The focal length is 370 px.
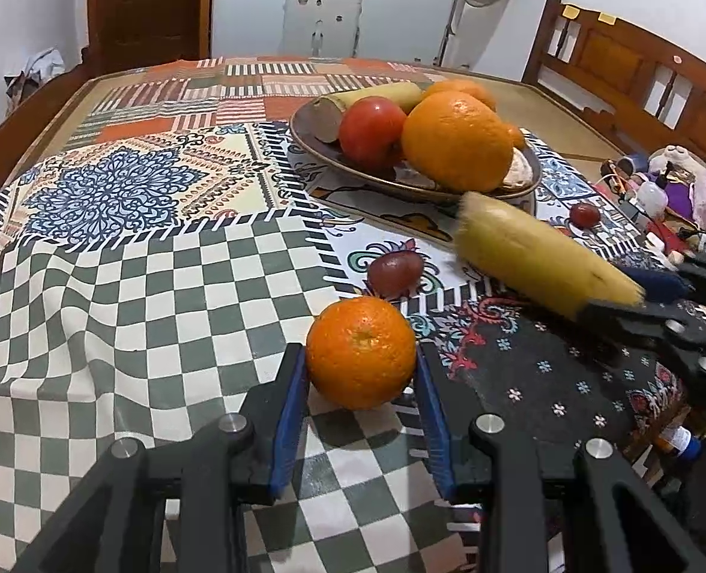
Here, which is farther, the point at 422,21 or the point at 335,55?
the point at 422,21

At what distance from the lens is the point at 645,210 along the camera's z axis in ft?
1.799

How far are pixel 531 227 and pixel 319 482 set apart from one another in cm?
14.5

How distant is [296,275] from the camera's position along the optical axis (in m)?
0.176

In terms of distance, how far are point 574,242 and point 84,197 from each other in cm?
30.6

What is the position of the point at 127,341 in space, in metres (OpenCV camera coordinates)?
(-0.098, 0.025, 0.138)

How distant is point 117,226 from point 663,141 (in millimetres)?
1512

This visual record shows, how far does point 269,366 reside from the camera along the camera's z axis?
0.459ft

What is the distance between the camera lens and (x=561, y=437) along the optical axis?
0.414 feet

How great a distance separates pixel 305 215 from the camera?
0.694 feet

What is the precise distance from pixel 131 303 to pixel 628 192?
105.3 centimetres

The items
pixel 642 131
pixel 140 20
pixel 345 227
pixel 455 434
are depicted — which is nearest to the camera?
pixel 455 434

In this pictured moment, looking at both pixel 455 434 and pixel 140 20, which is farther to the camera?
pixel 140 20

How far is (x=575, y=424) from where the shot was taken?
5.12 inches

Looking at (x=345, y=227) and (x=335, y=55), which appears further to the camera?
(x=335, y=55)

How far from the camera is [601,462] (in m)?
0.059

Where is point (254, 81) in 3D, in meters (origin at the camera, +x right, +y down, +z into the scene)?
(-0.284, -0.573, 0.899)

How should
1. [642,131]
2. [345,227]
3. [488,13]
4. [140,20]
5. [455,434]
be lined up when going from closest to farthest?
[455,434] → [345,227] → [642,131] → [488,13] → [140,20]

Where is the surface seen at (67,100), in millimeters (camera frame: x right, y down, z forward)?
(-852, -524, 737)

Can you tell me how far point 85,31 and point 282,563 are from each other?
3.019 metres

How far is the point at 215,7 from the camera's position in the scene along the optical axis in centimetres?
146.7

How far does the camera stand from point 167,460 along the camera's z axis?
6.9 cm

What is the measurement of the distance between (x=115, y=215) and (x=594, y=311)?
269 mm
